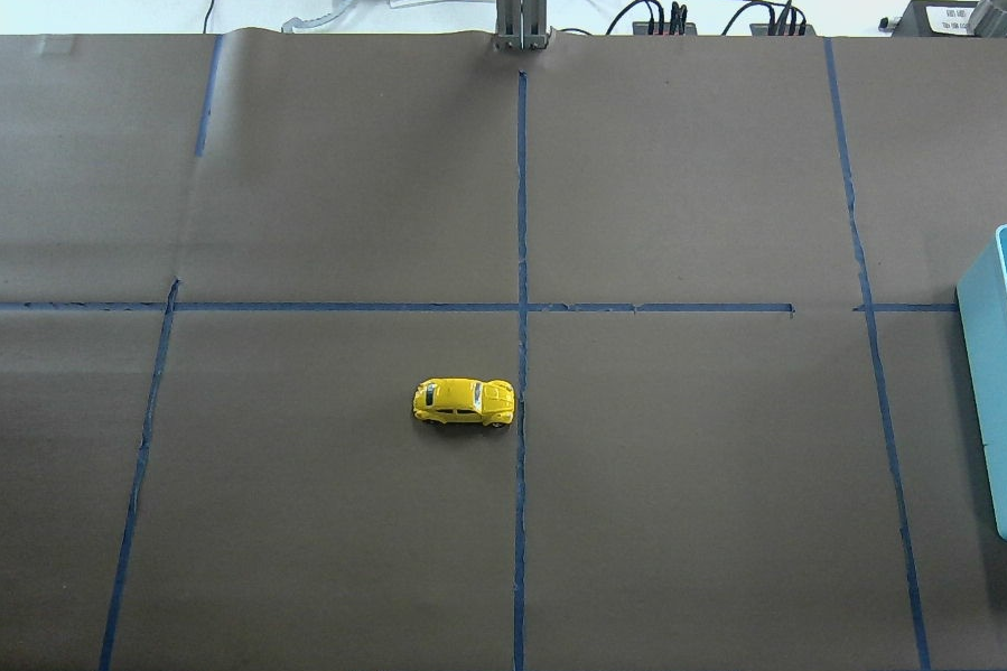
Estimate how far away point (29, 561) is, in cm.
79.0
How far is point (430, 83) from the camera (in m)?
1.02
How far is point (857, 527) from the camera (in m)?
0.81
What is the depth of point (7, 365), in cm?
86.3
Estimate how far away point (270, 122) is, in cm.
98.4
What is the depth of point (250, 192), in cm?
94.8
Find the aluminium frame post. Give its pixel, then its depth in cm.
(521, 24), 99.1 cm
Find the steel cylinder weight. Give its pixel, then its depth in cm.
(991, 17), 107.6 cm
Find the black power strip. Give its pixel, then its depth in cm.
(639, 18), 118.3 cm
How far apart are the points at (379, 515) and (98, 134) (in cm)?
61.5
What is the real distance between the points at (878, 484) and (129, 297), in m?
0.86
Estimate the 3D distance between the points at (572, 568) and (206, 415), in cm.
42.7
